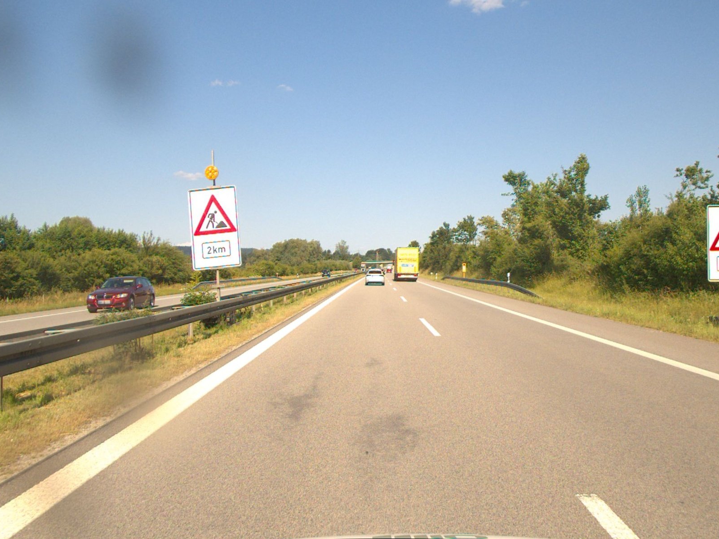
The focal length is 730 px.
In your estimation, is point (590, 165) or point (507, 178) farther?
point (507, 178)

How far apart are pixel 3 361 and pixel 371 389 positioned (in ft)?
13.5

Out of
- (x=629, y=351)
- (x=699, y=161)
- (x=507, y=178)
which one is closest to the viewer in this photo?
(x=629, y=351)

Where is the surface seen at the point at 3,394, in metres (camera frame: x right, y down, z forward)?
(-4.20, 1.41, 8.77)

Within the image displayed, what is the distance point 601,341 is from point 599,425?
881 cm

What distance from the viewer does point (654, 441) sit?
6374 mm

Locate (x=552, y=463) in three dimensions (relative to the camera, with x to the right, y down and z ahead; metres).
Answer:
(1.51, 1.45, 5.63)

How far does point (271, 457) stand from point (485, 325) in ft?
46.1

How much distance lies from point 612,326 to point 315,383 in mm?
12448

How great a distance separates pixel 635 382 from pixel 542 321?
1153 centimetres

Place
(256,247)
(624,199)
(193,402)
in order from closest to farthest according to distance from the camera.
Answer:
(193,402)
(256,247)
(624,199)

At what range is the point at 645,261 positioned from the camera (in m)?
32.1

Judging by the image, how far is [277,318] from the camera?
2115cm

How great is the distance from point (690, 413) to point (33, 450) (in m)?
6.36

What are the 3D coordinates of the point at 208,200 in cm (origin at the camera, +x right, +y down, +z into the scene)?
(-391, -171, 1893)

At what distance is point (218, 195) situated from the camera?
18.9 metres

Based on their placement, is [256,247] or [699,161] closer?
[256,247]

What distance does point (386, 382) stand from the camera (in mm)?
9668

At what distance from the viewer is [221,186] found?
18892 millimetres

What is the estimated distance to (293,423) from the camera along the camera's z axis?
282 inches

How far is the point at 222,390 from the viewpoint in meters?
9.06

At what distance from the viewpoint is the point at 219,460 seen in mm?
5736

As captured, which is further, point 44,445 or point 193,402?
point 193,402
